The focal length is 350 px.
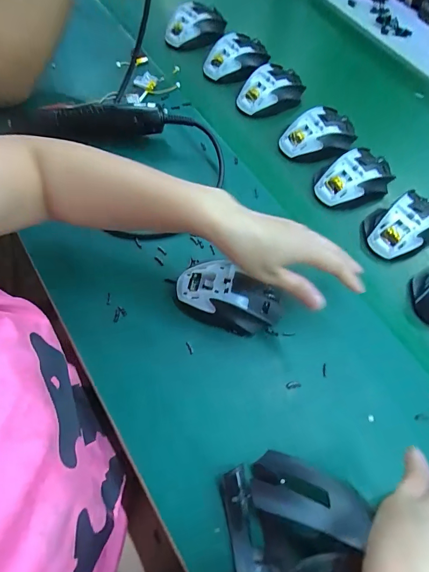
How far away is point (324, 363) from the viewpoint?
36.8cm

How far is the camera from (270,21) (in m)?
0.682

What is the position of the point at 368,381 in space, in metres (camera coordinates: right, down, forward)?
(0.163, 0.101, 0.365)

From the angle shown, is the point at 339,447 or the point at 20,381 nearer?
the point at 20,381

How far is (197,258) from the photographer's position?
41.6cm

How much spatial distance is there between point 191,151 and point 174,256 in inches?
7.00

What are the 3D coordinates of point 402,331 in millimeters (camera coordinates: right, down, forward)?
(215, 52, 395)

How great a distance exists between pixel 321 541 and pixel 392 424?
0.135m

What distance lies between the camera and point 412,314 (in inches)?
16.25

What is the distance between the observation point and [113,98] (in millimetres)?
509

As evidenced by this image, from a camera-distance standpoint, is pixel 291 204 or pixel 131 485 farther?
pixel 291 204

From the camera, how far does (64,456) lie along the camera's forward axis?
0.231 meters

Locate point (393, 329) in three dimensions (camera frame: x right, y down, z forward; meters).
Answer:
(0.203, 0.050, 0.392)

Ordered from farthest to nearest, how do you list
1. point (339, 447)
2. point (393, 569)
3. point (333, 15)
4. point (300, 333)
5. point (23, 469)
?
point (333, 15) → point (300, 333) → point (339, 447) → point (23, 469) → point (393, 569)

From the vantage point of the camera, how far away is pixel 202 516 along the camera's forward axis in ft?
1.004

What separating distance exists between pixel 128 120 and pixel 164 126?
0.047 metres

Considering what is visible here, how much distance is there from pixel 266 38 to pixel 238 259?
59.6cm

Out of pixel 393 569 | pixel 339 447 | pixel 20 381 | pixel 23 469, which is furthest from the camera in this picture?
pixel 339 447

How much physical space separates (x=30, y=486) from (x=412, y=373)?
36.1 centimetres

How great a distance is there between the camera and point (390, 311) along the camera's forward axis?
1.329 ft

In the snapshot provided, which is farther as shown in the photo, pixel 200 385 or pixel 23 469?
pixel 200 385

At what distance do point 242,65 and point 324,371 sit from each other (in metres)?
0.501

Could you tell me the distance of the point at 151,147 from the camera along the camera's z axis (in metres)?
0.486
